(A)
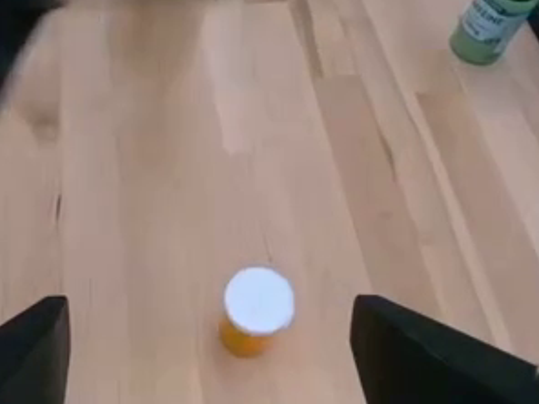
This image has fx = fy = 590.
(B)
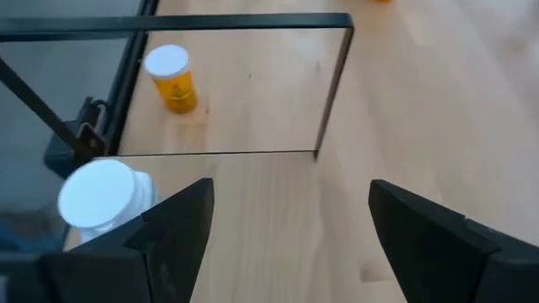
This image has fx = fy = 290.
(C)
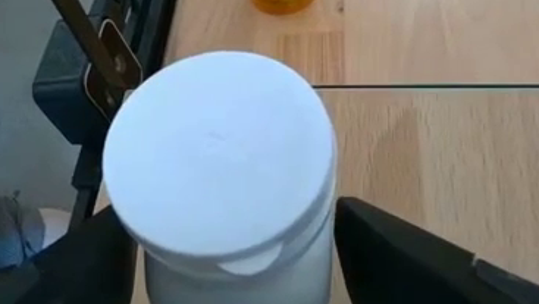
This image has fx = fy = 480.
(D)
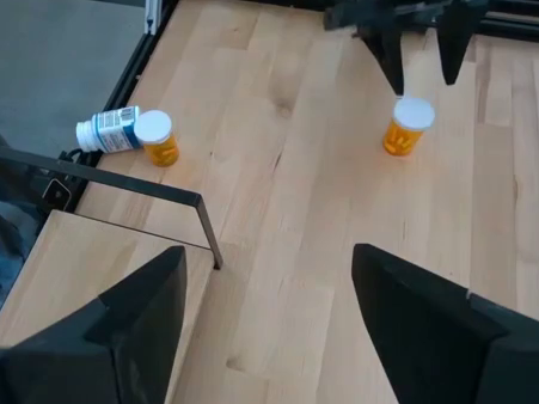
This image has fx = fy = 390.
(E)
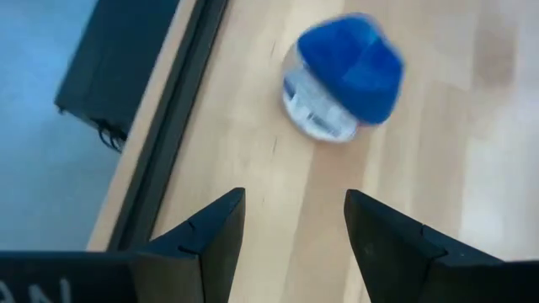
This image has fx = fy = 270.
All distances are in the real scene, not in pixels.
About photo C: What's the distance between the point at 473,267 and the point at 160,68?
They're about 22.2 cm apart.
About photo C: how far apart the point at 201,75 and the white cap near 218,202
The distance is about 2.4 cm.
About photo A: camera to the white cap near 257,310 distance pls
The depth is 37.5 cm.
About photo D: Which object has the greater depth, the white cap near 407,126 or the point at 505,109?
The point at 505,109 sits farther back.
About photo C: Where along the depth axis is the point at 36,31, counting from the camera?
About 147.1 cm.
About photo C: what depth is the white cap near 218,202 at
7.1 cm.
